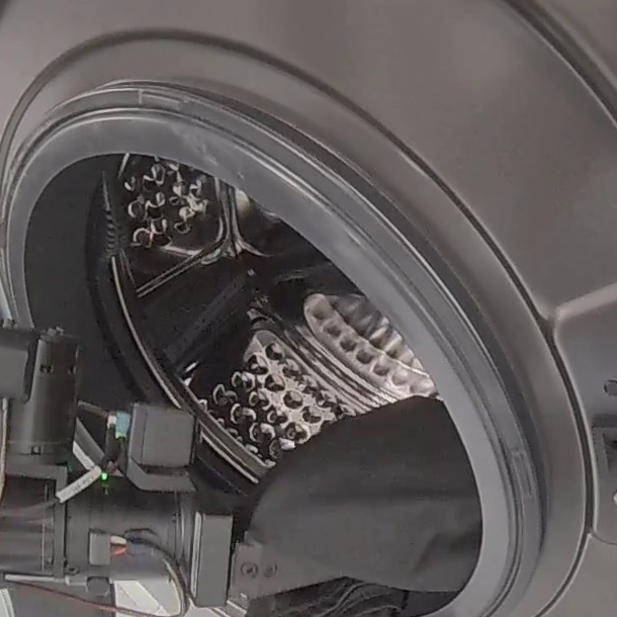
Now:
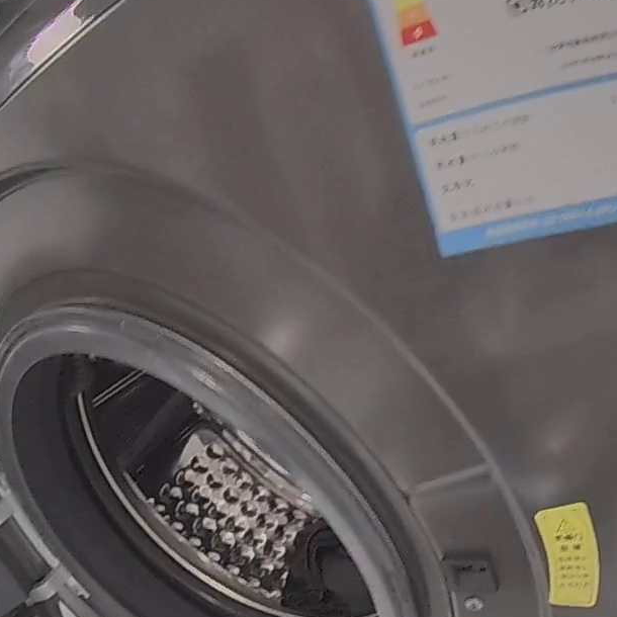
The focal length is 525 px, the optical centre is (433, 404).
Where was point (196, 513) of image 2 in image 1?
[253, 417]
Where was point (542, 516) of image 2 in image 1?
out of view
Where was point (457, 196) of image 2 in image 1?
out of view
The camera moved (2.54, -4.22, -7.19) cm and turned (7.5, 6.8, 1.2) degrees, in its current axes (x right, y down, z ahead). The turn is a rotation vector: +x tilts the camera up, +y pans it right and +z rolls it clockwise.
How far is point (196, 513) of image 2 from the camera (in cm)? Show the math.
Same point in image 1: (253, 417)
Lens distortion: too large to triangulate
Depth by eye ≈ 58.9 cm
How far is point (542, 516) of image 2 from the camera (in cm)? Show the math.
Same point in image 1: out of view, so can't triangulate
Depth by eye ≈ 19.1 cm
